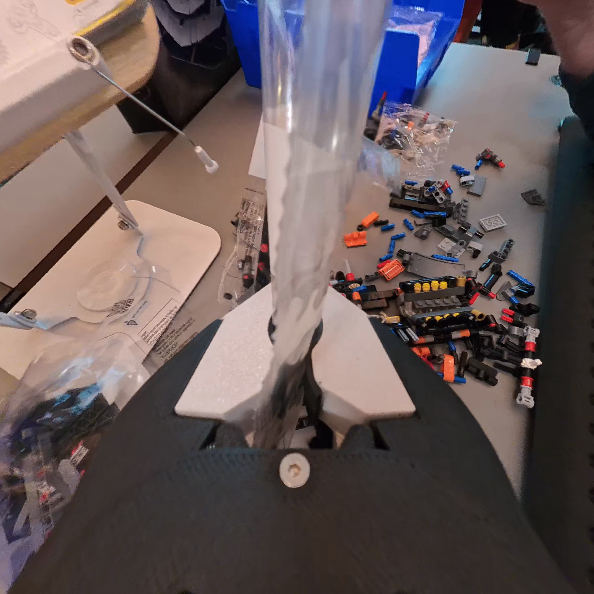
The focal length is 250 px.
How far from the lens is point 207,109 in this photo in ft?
1.35

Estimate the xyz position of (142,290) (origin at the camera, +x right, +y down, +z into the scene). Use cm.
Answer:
(-16.6, -0.7, 26.8)

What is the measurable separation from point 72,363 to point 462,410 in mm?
315

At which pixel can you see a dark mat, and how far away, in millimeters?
(566, 289), 230 millimeters

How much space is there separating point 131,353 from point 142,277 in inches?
3.24

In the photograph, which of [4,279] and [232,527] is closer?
[232,527]

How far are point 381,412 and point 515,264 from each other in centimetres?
29.9

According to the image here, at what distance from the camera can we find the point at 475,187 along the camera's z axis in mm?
308

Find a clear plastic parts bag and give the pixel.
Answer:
(308, 161)

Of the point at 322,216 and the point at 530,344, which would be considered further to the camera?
the point at 530,344

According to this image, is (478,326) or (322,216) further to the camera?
(478,326)

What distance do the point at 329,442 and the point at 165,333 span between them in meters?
0.19

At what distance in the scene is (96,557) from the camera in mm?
39

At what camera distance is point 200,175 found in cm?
34.7

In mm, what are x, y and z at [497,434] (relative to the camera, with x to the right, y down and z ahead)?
(163, 112, 203)

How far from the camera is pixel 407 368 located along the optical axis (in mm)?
75

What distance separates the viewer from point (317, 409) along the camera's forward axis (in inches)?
2.87

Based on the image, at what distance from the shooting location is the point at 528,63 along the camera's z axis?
41.3 cm

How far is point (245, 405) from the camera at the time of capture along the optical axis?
65 millimetres
